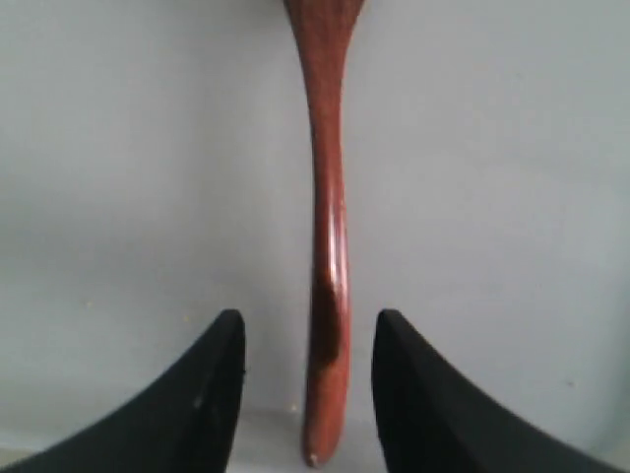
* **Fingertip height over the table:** 2.7 cm
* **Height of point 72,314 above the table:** 0.0 cm
